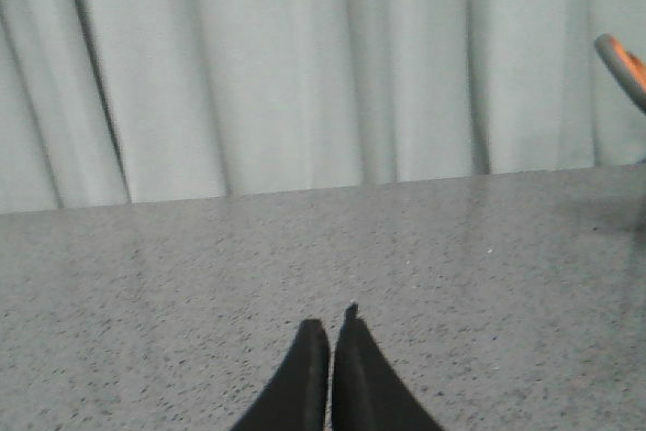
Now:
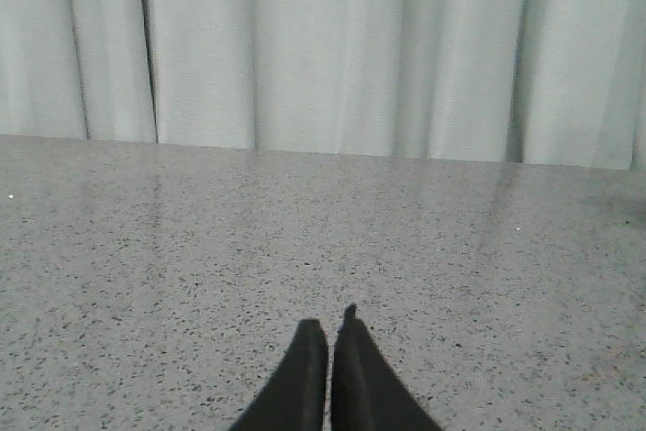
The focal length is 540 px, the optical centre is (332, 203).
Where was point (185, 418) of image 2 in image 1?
out of view
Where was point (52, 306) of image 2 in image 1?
[43, 407]
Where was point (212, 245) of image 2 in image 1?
[194, 315]
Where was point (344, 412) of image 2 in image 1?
on the gripper
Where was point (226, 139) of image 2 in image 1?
[198, 189]
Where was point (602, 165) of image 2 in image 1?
[567, 166]
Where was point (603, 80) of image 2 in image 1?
[556, 86]
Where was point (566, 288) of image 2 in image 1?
[539, 313]
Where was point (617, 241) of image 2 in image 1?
[586, 251]
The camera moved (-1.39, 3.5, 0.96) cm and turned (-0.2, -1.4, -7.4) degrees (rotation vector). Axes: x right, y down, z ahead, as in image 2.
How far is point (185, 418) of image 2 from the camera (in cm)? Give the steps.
In image 1: out of view, so can't triangulate
Depth ≈ 22.5 cm
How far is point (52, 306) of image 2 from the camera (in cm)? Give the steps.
In image 1: (43, 407)
Lens distortion: small
Corrected for the turn = (43, 407) rotated by (0.2, 1.4, 7.4) degrees = (37, 365)
Parallax in y = 365 - 306 = 59 px
Pixels from centre = 365 - 203 = 162 px
Depth = (focal length * move down - pixels from centre * move ahead) / parallax = (540 * 3.5 - 162 * 0.96) / 59 = (1890 - 155.52) / 59 = 1734.48 / 59 = 29.4 cm
